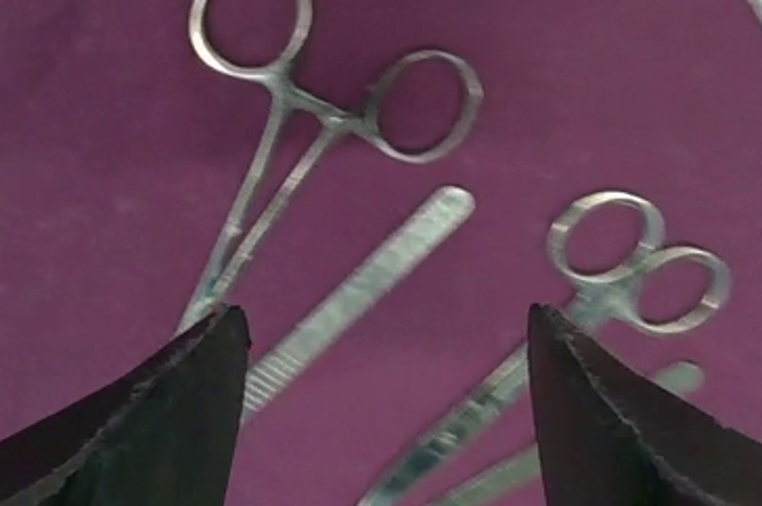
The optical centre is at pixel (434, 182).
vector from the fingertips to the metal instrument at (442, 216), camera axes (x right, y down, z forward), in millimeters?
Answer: (10, -16, 50)
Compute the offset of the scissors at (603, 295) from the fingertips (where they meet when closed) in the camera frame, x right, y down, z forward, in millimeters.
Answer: (52, 5, 64)
